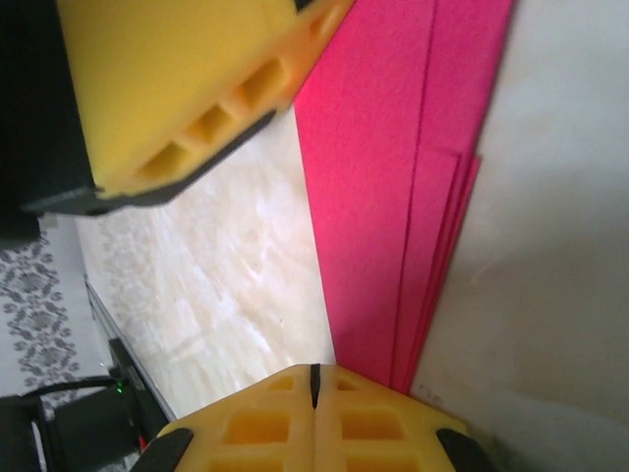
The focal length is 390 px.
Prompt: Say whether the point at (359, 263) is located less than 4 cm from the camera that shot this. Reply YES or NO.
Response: NO

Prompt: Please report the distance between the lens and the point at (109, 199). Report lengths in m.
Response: 0.076

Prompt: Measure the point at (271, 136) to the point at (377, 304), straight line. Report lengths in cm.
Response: 4.9

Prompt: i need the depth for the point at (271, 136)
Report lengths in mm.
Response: 96

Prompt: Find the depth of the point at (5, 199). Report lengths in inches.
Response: 2.8

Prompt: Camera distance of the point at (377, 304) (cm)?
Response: 7.6

